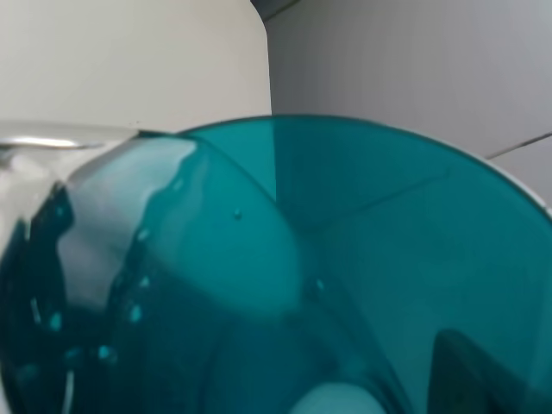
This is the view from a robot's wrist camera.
Measure how far pixel (245,113) and pixel (162,65) are from each other. (in cm)
Answer: 9.7
which is deeper pixel (171,103) or pixel (99,61)
Answer: pixel (171,103)
Is pixel (178,76) more in the foreground than pixel (220,23)? True or false?
Answer: True
Measured from the camera, is pixel (245,113) farther than pixel (162,65)? True or false?
Answer: True
Measure the straight-line distance from pixel (200,62) to pixel (220,23). (in cm)
Answer: 7.0
Quick one: depth of pixel (200,62) in cm?
Answer: 39.6
